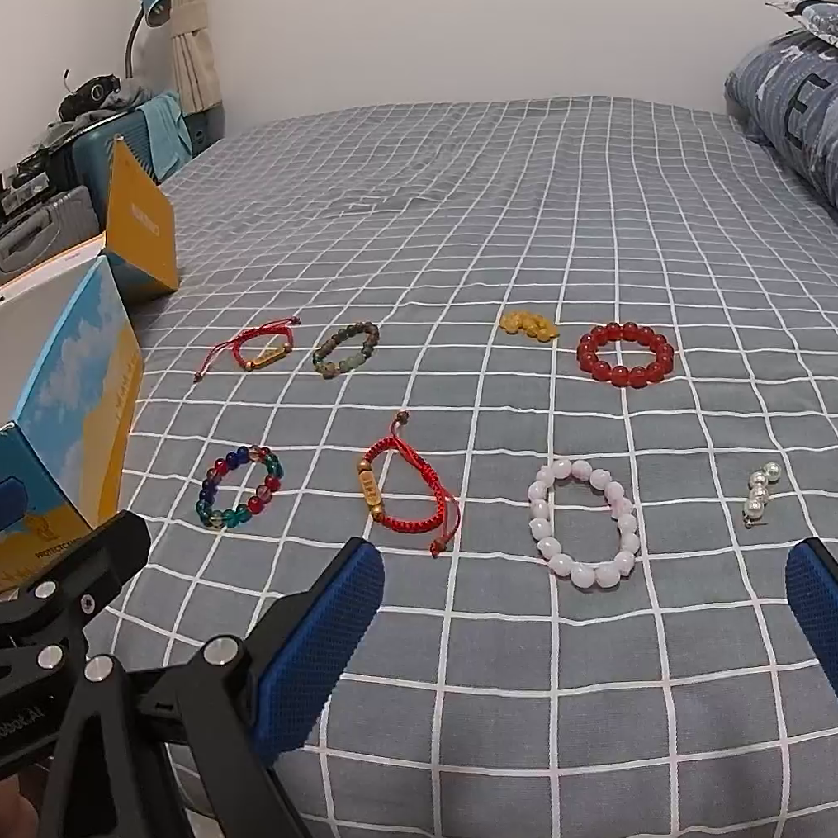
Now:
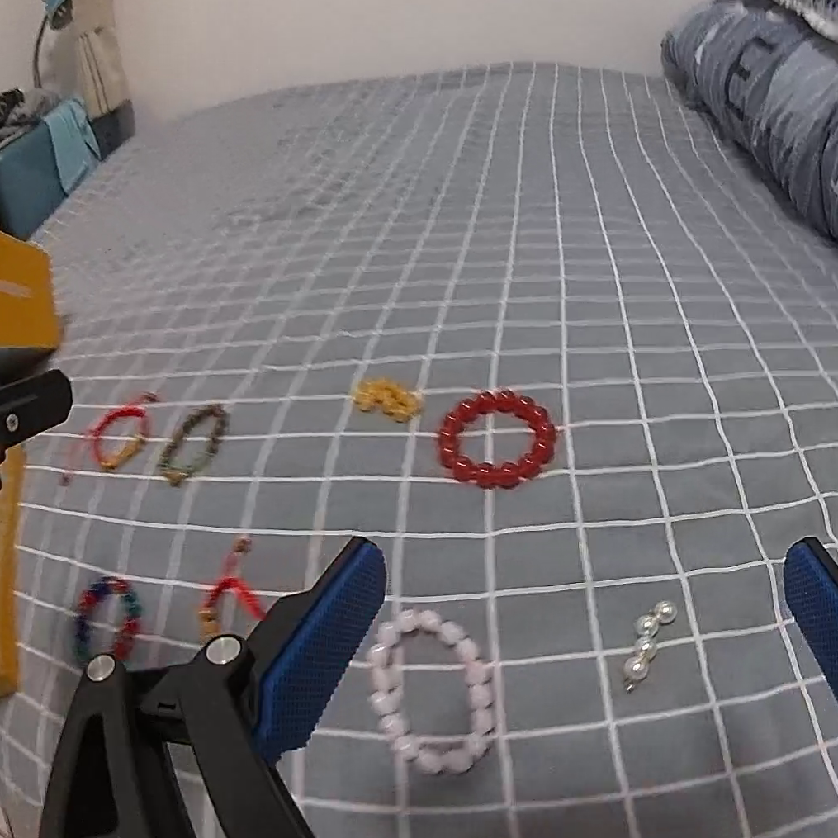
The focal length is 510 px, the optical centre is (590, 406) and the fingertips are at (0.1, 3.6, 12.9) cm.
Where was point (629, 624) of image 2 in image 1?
[744, 480]
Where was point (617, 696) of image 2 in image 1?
[740, 530]
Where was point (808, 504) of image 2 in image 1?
out of view
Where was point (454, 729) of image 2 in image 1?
[602, 554]
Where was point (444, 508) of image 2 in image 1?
[587, 397]
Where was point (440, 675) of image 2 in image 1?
[588, 514]
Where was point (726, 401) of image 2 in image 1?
[804, 343]
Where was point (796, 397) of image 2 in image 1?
out of view
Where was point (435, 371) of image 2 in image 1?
[567, 310]
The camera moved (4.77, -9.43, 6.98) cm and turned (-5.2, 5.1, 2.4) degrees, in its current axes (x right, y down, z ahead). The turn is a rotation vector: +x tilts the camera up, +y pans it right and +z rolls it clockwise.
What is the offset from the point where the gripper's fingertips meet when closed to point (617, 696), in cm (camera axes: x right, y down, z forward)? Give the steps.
Match in image 1: (740, 530)
Lens distortion: too large to triangulate
Depth ≈ 20.9 cm
Right of the camera ≈ 1.3 cm
Down from the camera ≈ 13.5 cm
Offset = (right, down, depth) − fingertips = (1.3, 13.5, 20.9) − (0.1, 3.6, 12.9) = (1.2, 9.9, 8.0) cm
Between the fingers? no
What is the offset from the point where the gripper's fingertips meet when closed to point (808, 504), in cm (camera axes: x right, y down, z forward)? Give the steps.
Match in image 1: out of view, so can't triangulate
Depth ≈ 28.9 cm
Right of the camera ≈ 13.4 cm
Down from the camera ≈ 6.0 cm
Offset = (right, down, depth) − fingertips = (13.4, 6.0, 28.9) − (0.1, 3.6, 12.9) = (13.3, 2.4, 16.0) cm
Between the fingers? no
